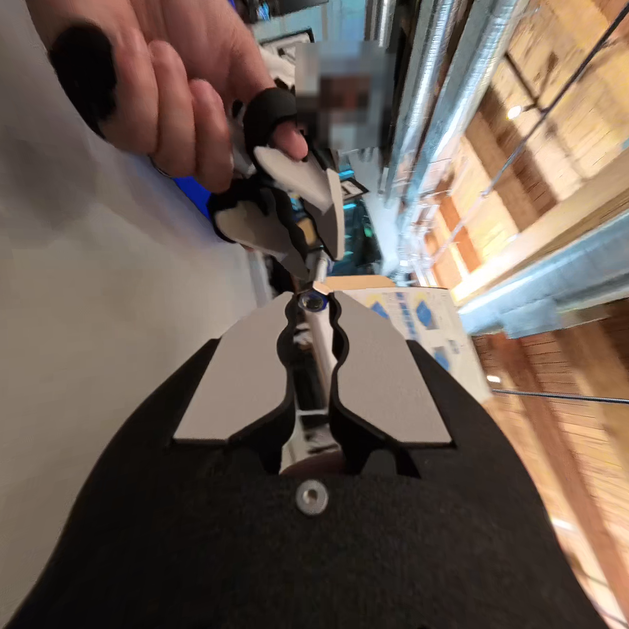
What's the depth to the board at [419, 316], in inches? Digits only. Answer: 23.1
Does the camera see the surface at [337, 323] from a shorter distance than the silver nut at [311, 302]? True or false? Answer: true
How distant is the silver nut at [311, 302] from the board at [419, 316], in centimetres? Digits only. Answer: 50.1
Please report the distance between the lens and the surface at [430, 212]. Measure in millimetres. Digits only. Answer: 4603
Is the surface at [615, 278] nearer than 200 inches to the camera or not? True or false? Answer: true
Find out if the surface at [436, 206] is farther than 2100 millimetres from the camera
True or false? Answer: true
